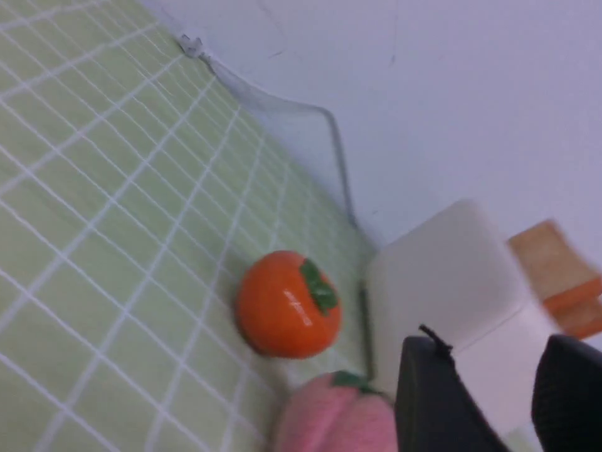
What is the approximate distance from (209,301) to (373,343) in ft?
0.782

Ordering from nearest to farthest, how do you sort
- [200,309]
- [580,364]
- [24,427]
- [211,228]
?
[580,364] → [24,427] → [200,309] → [211,228]

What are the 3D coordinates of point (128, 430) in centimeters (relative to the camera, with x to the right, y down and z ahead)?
(-8.6, 10.1, 27.6)

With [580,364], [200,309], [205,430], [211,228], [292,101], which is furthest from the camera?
[292,101]

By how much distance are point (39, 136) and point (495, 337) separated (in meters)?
0.389

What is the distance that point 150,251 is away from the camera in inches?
15.49

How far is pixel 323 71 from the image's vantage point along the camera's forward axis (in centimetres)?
72.9

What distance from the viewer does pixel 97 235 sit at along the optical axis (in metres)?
0.356

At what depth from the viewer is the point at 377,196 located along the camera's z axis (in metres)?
0.799

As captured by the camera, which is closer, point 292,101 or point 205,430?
point 205,430

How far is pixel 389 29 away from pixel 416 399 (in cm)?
67.2

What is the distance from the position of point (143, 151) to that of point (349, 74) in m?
0.337

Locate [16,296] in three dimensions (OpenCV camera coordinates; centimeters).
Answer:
(-13.8, 3.4, 26.9)

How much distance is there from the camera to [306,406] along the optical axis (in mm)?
333

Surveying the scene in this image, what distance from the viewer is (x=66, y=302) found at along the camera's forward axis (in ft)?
0.970

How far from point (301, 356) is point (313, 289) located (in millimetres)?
47

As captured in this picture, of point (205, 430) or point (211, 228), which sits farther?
point (211, 228)

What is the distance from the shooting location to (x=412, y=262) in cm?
64.5

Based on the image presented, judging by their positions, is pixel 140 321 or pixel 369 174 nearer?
pixel 140 321

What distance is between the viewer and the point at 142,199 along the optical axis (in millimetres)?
431

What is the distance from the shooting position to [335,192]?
0.801m

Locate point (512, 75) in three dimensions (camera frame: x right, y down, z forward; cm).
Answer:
(26.1, -18.6, 72.3)

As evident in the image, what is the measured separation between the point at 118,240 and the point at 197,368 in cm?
10.0
